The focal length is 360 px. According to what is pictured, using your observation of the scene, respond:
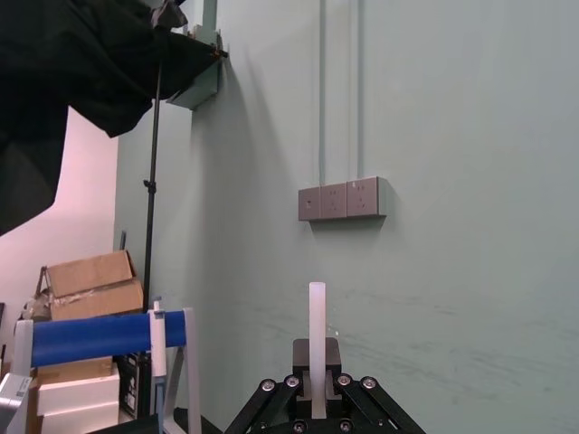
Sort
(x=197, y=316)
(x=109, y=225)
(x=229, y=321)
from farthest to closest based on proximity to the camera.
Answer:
(x=109, y=225), (x=197, y=316), (x=229, y=321)

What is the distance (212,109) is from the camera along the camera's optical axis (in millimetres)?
1464

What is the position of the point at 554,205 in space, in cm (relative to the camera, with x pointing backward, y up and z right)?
(-57.0, 2.8, 42.1)

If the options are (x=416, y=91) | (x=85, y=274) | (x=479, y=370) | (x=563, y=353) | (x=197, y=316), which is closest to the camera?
(x=563, y=353)

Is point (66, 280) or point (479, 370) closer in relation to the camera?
point (479, 370)

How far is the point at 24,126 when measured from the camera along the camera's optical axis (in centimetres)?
111.0

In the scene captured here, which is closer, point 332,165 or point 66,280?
point 332,165

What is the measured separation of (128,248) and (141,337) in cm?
174.9

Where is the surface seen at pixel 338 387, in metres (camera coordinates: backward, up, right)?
(-0.143, -0.067, 0.018)

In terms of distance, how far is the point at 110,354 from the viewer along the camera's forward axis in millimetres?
626

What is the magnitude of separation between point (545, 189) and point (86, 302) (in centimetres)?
183.0

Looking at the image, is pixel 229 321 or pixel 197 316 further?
pixel 197 316

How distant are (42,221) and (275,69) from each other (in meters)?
1.928

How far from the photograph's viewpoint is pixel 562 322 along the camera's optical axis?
0.551 m

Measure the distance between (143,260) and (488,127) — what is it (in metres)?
1.869

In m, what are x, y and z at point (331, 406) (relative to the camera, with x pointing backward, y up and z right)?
(-0.142, -0.074, 0.015)

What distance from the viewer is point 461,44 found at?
2.285ft

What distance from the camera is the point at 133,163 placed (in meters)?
2.243

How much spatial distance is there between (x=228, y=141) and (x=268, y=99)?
0.264m

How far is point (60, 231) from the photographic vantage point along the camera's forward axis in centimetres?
228.4

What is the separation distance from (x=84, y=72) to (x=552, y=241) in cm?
125.9

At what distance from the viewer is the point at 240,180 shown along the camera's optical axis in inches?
50.03

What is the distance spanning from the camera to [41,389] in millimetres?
1458
